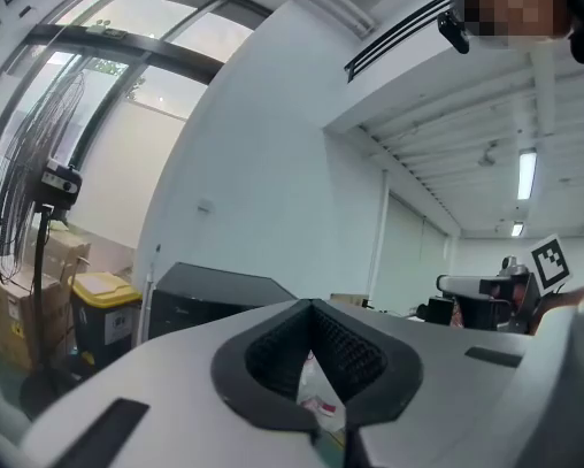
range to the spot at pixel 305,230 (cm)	164
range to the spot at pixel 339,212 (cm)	183
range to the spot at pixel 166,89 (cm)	120
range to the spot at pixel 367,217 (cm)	206
